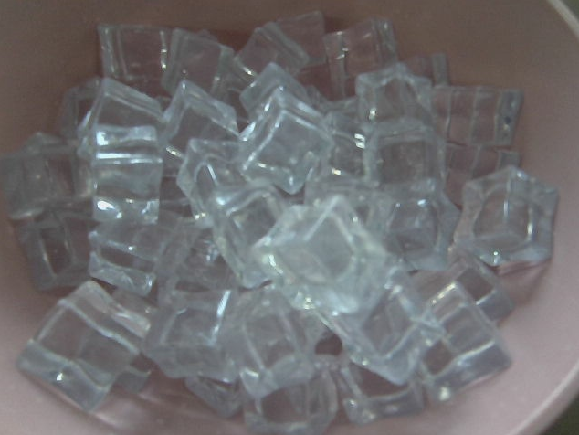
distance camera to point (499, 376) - 0.139 m
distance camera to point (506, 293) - 0.155 m
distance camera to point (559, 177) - 0.158 m
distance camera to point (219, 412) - 0.155 m
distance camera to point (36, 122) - 0.173 m
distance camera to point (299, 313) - 0.136 m
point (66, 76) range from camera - 0.174 m
